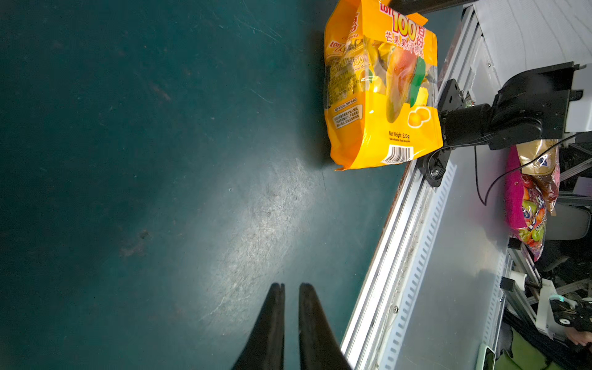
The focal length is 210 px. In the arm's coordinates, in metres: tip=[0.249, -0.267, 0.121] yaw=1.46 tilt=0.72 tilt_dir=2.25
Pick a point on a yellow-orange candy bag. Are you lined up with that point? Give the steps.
Yellow-orange candy bag: at (381, 50)
Going straight down, the gripper lands at: (230, 242)
Gap right in the picture ~ 0.134 m
Gap up in the picture ~ 0.175 m
Picture right, in the arm's axes = (cos(yaw), sin(yaw)) = (cos(1.46), sin(1.46)) = (0.111, 0.994)
Picture up, in the arm's axes = (-sin(yaw), cos(yaw)) = (-0.994, 0.111)
Move = gap right * picture right + gap up * picture up = 0.134 * (0.111, 0.994) + 0.175 * (-0.994, 0.111) = (-0.159, 0.153) m
New position = tip + move = (0.249, -0.267) + (-0.159, 0.153) = (0.090, -0.114) m
Distance to move = sqrt((-0.159)**2 + 0.153**2) = 0.221 m
Lined up (within 0.02 m)? 0.221 >= 0.02, so no
